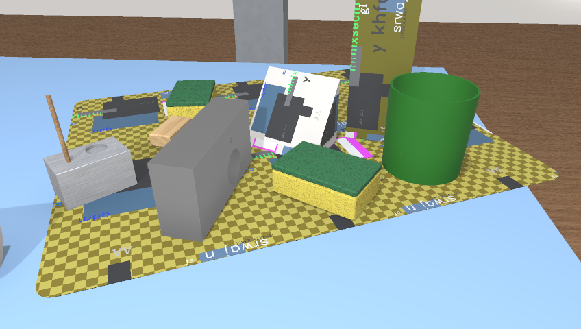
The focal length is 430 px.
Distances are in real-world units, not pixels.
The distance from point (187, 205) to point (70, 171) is 0.13 m.
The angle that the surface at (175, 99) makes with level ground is 1°.
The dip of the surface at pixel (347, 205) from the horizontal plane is 90°.
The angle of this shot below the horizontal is 31°.
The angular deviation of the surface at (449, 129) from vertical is 1°.
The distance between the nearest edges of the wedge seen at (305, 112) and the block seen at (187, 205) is 0.03 m.
